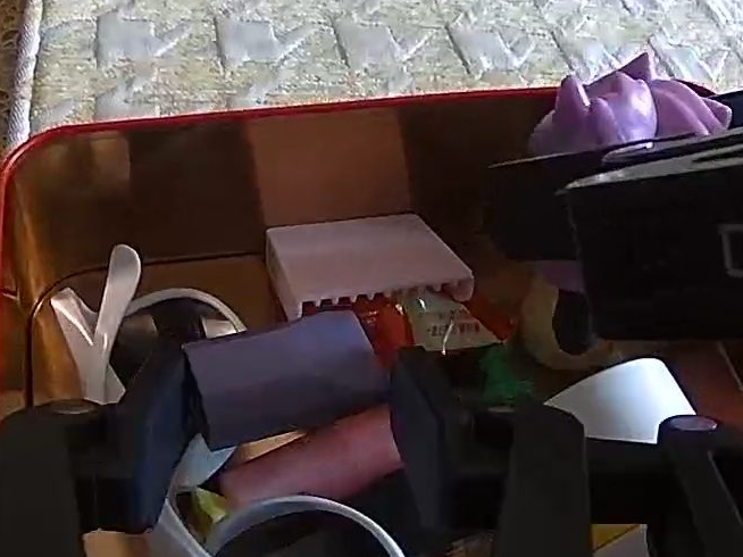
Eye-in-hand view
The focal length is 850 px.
Operator: I'd like the distance from the camera to the pink roll. Measure in inches.
Robot: 6.5 inches.
Operator: At which pixel can you see a purple block, and how far away, in inches?
Robot: [282, 373], 5.6 inches
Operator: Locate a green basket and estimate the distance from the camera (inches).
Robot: I can't tell, because I don't see any green basket.
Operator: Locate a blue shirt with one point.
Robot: I can't spot any blue shirt.
